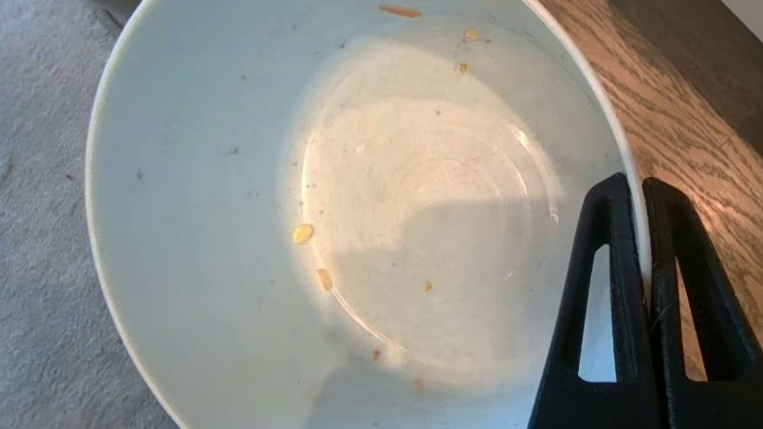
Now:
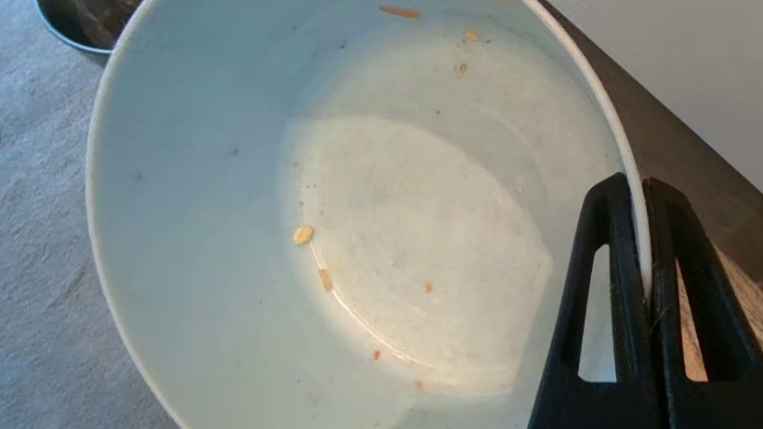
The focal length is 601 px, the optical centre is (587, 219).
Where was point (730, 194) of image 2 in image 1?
[753, 69]
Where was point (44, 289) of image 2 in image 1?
out of view
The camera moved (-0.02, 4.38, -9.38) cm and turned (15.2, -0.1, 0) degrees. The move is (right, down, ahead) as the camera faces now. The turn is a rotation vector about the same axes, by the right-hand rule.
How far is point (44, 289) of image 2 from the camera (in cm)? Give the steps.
Match in image 1: out of view, so can't triangulate
Estimated depth ≈ 74.4 cm
